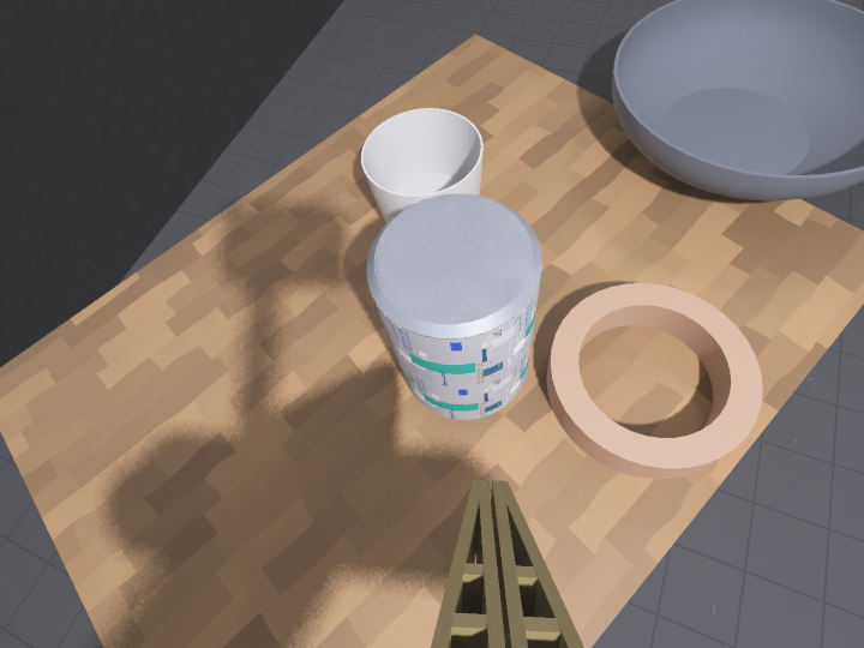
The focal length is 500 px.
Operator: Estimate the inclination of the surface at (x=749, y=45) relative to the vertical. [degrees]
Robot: 48
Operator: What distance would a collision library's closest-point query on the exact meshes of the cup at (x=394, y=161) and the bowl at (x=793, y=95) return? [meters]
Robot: 0.095
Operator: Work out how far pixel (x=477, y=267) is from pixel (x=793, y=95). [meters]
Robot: 0.332
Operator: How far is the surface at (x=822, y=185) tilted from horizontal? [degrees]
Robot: 83
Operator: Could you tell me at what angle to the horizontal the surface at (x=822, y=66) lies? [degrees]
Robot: 42
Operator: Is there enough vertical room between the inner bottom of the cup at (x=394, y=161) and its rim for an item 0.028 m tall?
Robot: yes
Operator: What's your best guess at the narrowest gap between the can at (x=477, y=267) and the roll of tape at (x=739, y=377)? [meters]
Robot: 0.011
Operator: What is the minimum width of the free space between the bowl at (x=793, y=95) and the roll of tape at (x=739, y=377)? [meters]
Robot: 0.071
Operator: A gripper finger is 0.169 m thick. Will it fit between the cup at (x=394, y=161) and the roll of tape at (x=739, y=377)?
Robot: no
